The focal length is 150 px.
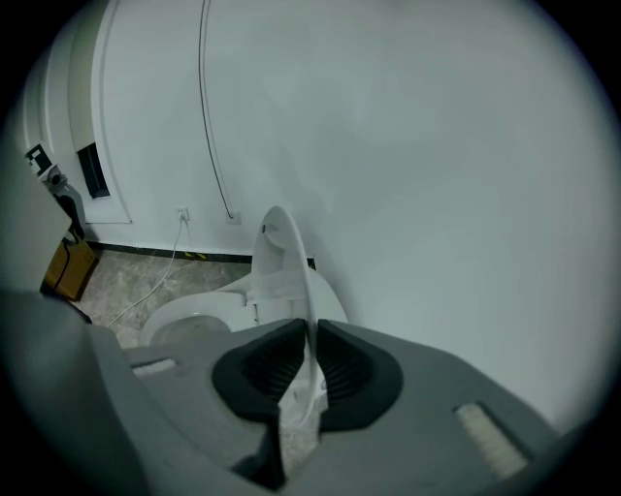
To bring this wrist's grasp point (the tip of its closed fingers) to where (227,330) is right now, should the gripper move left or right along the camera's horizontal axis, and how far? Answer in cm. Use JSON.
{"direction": "left", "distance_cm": 24.7}

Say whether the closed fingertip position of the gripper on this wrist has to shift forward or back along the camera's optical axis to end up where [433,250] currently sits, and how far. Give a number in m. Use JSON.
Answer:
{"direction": "forward", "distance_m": 0.175}

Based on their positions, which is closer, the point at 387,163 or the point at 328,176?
the point at 387,163

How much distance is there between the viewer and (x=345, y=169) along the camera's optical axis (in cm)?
74.3

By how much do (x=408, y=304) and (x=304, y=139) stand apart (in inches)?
31.01

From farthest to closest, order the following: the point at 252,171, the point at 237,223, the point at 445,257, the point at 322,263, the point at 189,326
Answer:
the point at 322,263
the point at 237,223
the point at 252,171
the point at 189,326
the point at 445,257

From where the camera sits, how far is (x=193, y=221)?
0.79 m

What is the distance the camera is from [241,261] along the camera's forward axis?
3.535ft

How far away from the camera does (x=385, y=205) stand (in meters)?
0.45

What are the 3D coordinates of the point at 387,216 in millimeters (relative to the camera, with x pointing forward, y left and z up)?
(437, -246, 102)

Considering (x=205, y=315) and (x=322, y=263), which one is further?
(x=322, y=263)

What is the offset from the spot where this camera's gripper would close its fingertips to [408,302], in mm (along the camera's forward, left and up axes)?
(226, -265, -91)

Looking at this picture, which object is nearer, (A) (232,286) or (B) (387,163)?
(B) (387,163)

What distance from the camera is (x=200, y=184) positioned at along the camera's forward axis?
2.157ft

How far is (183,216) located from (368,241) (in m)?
1.06

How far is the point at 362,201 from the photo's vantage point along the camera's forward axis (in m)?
0.58

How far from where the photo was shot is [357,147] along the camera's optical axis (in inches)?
24.06

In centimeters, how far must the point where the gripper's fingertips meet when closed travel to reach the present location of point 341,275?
65.3

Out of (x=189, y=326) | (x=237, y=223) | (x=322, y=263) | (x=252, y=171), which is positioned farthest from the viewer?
(x=322, y=263)

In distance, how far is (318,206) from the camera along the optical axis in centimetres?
88.6

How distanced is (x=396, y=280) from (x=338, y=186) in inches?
24.67

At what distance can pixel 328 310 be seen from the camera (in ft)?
1.11

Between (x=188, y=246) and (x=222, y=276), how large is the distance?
13.79 inches

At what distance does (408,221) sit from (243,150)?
0.76m

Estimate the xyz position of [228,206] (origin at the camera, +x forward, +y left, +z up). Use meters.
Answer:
(0.782, 0.487, 0.244)

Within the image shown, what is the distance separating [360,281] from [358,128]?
2.410 feet

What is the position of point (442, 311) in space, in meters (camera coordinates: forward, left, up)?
(0.239, -0.284, -0.137)
